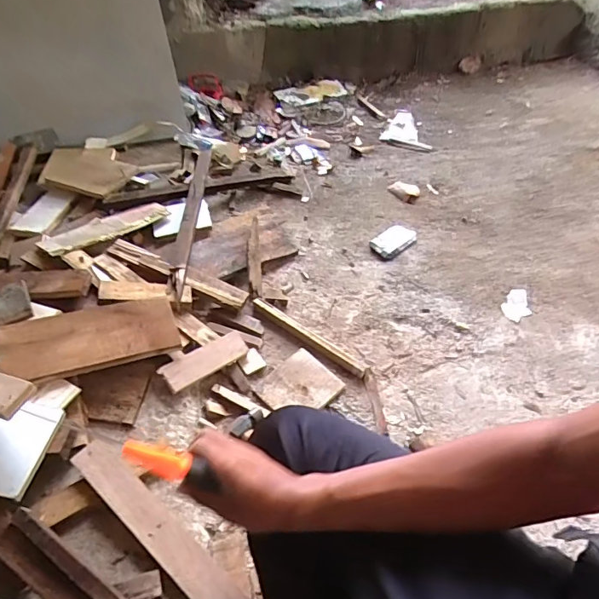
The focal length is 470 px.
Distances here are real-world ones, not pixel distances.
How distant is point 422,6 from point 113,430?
1970mm

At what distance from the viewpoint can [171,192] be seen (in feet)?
3.867

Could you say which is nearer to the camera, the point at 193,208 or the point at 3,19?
the point at 193,208

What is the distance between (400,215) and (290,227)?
297mm

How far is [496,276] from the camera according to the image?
3.669 feet

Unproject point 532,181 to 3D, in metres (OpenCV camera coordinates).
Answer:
(0.689, -0.351, 1.410)

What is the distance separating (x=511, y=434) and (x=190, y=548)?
1.502 ft

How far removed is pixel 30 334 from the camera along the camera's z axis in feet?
2.601

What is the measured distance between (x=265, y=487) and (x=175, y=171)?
1.024 m

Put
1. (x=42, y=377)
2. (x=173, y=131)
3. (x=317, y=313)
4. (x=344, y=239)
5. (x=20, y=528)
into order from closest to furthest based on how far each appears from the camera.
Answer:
(x=20, y=528)
(x=42, y=377)
(x=317, y=313)
(x=344, y=239)
(x=173, y=131)

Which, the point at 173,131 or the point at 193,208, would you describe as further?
the point at 173,131

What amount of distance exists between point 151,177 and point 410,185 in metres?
0.719

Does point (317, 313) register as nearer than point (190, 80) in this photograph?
Yes

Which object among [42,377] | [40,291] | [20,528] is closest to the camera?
[20,528]

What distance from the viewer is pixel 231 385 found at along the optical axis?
86.3 cm

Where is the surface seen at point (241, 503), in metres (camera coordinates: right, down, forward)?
(-0.057, 0.200, 0.463)

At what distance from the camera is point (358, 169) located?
1.411 meters

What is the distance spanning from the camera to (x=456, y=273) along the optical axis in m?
1.125

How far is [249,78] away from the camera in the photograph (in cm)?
167.5

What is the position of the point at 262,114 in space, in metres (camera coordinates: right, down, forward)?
(-0.122, -0.602, 1.541)

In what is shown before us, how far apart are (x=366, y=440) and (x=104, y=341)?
50.0cm

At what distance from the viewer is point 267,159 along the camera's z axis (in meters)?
1.410

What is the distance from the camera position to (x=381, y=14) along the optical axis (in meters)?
1.811
